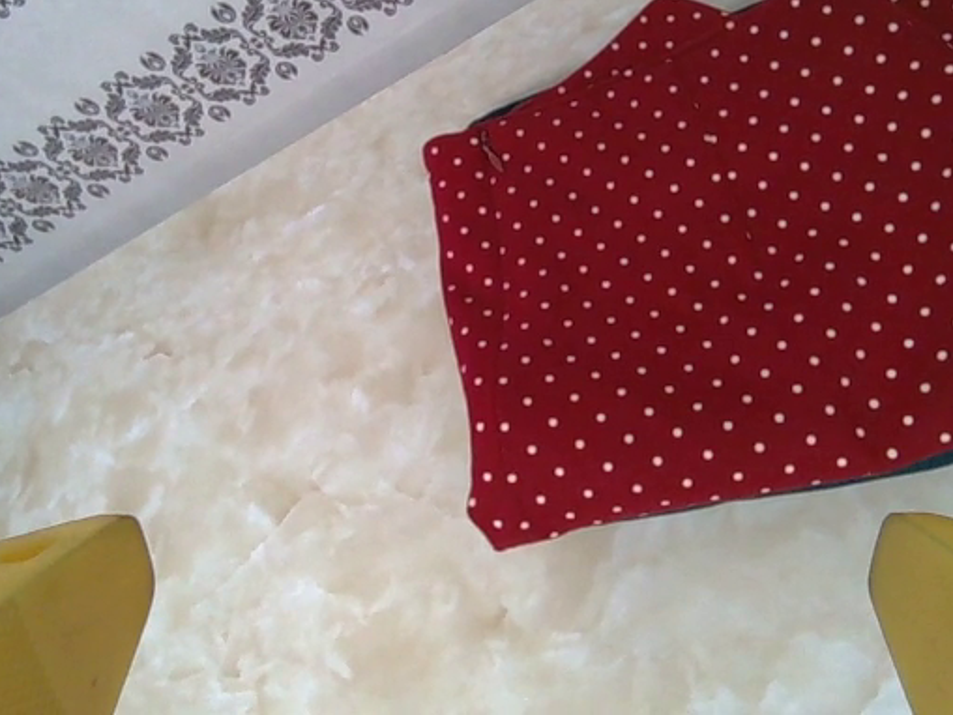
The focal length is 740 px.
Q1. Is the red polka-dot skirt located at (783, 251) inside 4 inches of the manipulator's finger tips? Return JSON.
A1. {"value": false}

